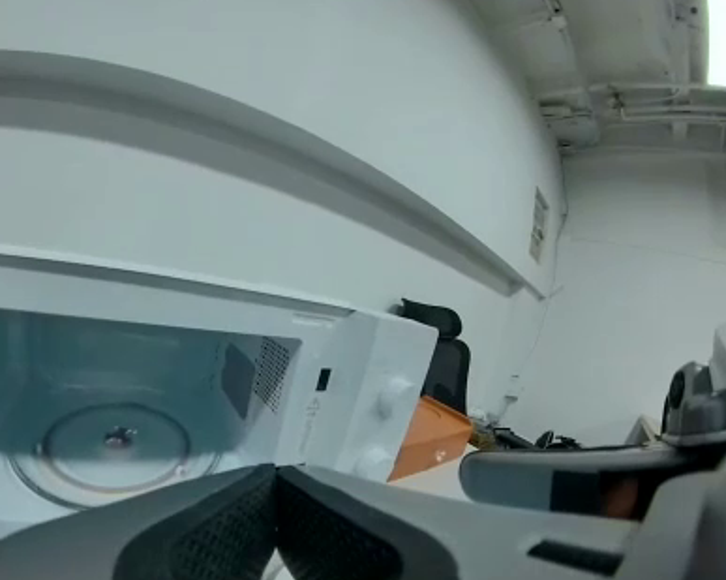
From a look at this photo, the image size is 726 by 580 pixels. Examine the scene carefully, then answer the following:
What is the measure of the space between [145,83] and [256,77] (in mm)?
306

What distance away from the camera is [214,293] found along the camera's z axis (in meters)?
0.17

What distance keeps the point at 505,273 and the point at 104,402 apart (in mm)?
2410

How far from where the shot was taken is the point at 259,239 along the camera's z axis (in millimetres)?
902

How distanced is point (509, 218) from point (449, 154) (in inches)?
31.53

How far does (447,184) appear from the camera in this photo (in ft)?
4.45

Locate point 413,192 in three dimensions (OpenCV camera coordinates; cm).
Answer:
(21.4, -39.6, 118.9)

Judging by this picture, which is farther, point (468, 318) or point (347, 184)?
point (468, 318)

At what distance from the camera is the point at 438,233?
1576 millimetres

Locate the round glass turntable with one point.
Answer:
(115, 442)

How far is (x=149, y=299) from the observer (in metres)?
0.14

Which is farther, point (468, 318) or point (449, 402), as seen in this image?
point (468, 318)

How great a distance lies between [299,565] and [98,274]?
0.18 meters

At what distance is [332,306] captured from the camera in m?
0.24

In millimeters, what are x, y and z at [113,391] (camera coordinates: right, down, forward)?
(-364, 146, 296)

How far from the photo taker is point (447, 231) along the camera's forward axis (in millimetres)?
1577

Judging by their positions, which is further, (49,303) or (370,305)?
(370,305)

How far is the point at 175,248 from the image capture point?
0.71 m
